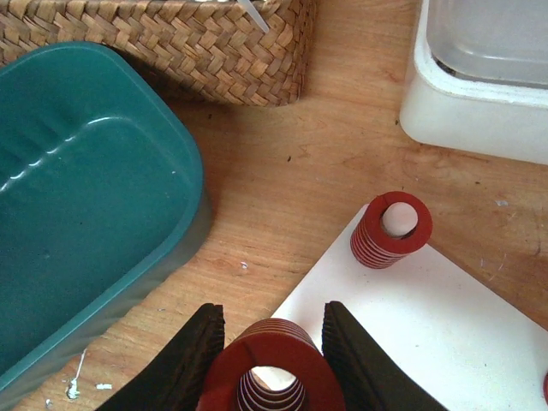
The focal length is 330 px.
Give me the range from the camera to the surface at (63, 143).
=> ~25.3 centimetres
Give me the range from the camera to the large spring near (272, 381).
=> ~18.0 centimetres
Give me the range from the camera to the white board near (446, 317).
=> ~18.3 centimetres
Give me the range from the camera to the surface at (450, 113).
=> ~18.9 centimetres
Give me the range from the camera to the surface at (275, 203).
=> ~22.9 centimetres
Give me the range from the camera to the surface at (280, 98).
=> ~22.6 centimetres
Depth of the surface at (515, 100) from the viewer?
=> ~16.4 centimetres
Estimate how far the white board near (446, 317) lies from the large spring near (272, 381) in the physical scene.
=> ~10.2 centimetres
